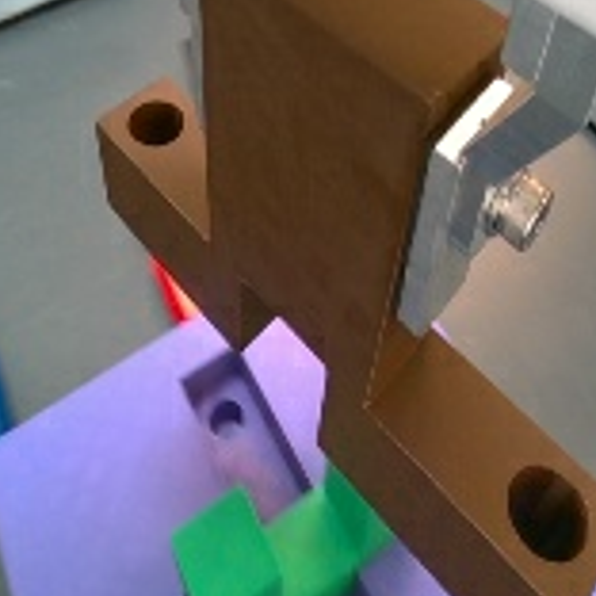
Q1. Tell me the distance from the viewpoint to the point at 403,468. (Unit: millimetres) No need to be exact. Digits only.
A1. 155

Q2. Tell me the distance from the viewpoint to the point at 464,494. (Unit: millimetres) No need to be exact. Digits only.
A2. 147

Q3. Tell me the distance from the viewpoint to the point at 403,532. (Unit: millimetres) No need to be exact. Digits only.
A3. 169

